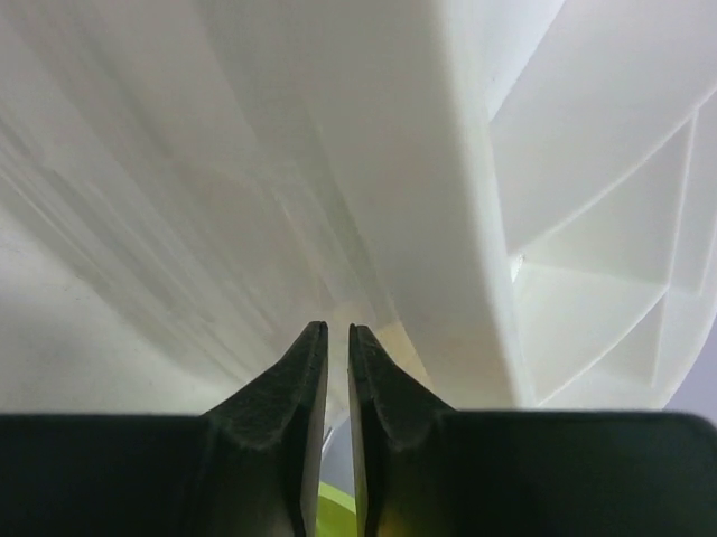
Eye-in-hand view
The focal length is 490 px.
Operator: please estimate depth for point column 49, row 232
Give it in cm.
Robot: 23.1
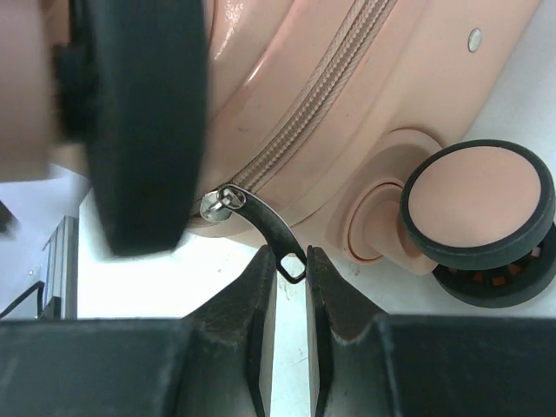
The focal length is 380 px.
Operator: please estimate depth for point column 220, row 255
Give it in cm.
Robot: 33.3
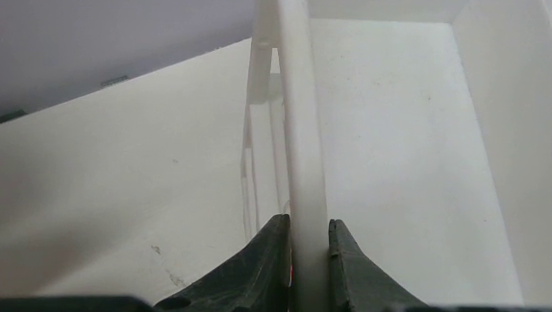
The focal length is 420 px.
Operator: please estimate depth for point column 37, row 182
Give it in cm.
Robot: 35.9
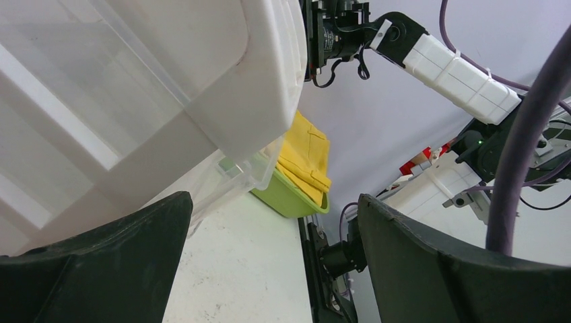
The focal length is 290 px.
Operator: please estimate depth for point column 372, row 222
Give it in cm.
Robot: 12.3
